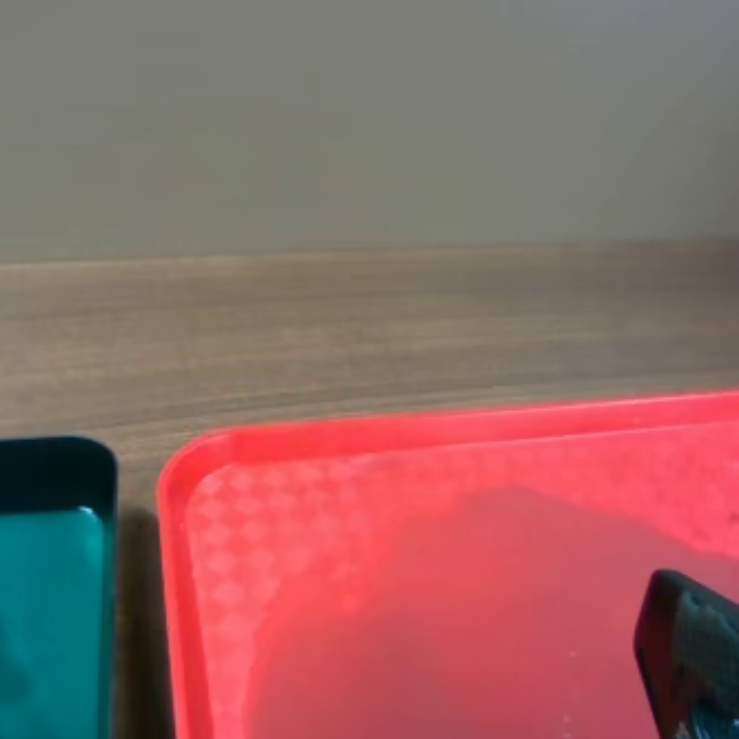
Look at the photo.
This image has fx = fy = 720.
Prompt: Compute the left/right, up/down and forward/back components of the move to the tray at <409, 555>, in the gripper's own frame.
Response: Right: 0.060 m, down: 0.158 m, forward: 0.190 m.

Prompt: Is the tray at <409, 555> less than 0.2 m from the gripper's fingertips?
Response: No.

